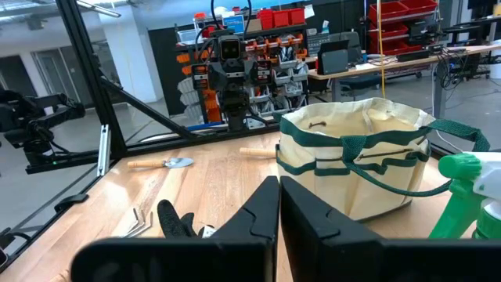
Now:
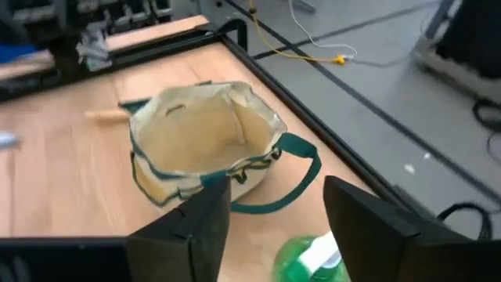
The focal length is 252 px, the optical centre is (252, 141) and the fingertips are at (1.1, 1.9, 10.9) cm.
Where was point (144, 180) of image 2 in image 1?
[284, 158]
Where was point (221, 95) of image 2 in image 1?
[361, 113]
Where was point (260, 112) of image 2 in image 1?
[402, 118]
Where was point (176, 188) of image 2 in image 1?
[314, 158]
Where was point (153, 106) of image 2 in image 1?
[300, 114]
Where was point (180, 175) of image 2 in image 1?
[322, 136]
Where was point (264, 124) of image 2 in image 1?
[408, 126]
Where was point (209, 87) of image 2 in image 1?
[350, 103]
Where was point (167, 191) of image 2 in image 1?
[306, 158]
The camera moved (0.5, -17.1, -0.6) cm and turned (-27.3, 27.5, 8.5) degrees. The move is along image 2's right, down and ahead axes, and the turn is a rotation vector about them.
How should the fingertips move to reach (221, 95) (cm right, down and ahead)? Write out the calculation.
Same point in image 1: (361, 113)
Lens distortion: small
Corrected for the turn = (361, 113) rotated by (27.3, -27.5, -8.5) degrees = (224, -29)
Parallax in y = -29 − 95 = -124 px
Pixels from centre = -29 − 141 = -170 px
Depth = (focal length × move down − pixels from centre × move ahead) ÷ parallax = (252 × (-17.1) − (-170) × (-0.6)) ÷ (-124) = (-4309.2 − 102) ÷ (-124) = -4411.2 ÷ (-124) = 35.6 cm
Right of the camera = (x − centre x) × depth ÷ focal length = (221 − 252) × 35.6 ÷ 252 = -4.4 cm
Down from the camera = (y − centre y) × depth ÷ focal length = (95 − 141) × 35.6 ÷ 252 = -6.5 cm
Offset = (right, down, depth) − fingertips = (-4.4, -6.5, 35.6) − (1.1, 1.9, 10.9) = (-5.5, -8.4, 24.7) cm
Would the fingertips close on that exact spot? no
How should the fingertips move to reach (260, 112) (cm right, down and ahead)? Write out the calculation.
Same point in image 1: (402, 118)
Lens distortion: small
Corrected for the turn = (402, 118) rotated by (27.3, -27.5, -8.5) degrees = (263, -22)
Parallax in y = -22 − 112 = -134 px
Pixels from centre = -22 − 141 = -163 px
Depth = (focal length × move down − pixels from centre × move ahead) ÷ parallax = (252 × (-17.1) − (-163) × (-0.6)) ÷ (-134) = (-4309.2 − 97.8) ÷ (-134) = -4407 ÷ (-134) = 32.9 cm
Right of the camera = (x − centre x) × depth ÷ focal length = (260 − 252) × 32.9 ÷ 252 = 1.0 cm
Down from the camera = (y − centre y) × depth ÷ focal length = (112 − 141) × 32.9 ÷ 252 = -3.8 cm
Offset = (right, down, depth) − fingertips = (1.0, -3.8, 32.9) − (1.1, 1.9, 10.9) = (-0.1, -5.7, 22.0) cm
Would the fingertips close on that exact spot? no
